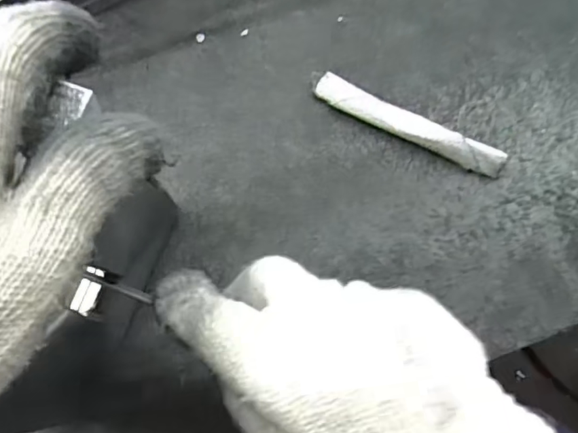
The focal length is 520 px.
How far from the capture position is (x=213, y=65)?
0.337 m

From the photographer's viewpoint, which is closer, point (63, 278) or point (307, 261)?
point (63, 278)

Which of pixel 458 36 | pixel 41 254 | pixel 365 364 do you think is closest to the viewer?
pixel 41 254

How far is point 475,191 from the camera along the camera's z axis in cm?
31.4

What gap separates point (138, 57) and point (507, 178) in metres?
0.244

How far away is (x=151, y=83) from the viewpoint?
1.102 feet

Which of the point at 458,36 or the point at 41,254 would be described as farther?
the point at 458,36

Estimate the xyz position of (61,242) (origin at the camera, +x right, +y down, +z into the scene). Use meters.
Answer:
(-0.066, 0.008, 0.149)

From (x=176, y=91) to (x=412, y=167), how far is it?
0.510ft

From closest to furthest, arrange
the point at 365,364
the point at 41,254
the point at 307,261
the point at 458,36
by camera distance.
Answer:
the point at 41,254
the point at 365,364
the point at 307,261
the point at 458,36

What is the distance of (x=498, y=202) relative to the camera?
1.028 ft

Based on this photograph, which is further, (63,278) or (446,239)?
(446,239)

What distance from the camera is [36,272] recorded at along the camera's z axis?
0.141 m

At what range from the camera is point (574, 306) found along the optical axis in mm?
297

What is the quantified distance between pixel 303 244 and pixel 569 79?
197 millimetres

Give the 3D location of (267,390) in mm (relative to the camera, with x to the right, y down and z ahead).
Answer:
(-7, 58, 172)

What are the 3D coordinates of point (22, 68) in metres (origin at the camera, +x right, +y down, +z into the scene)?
(-0.082, -0.045, 0.159)

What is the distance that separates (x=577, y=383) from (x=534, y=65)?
101.1cm

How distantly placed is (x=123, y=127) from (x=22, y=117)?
31 mm

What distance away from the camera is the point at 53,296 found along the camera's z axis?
147mm

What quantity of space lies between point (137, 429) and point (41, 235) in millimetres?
174

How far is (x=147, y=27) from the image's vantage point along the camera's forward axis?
0.346 meters

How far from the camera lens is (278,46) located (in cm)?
33.9
